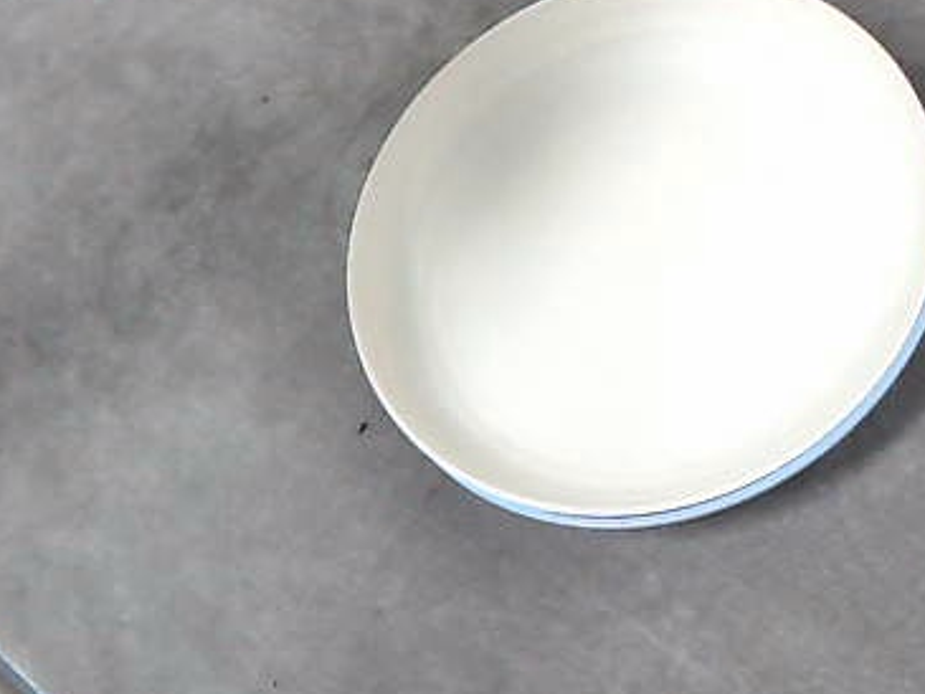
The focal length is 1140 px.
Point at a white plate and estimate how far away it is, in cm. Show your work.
Pixel: (655, 236)
Opposite edges: (433, 463), (865, 31)
Size in pixels = sqrt((865 - 433)^2 + (463 - 31)^2) = 611 px
True size: about 20.0 cm
Distance = focal length * true size / size in pixels = 1140 * 20.0 / 611 = 37.3 cm
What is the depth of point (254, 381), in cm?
45.7
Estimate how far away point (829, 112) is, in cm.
38.8
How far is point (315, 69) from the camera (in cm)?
50.9
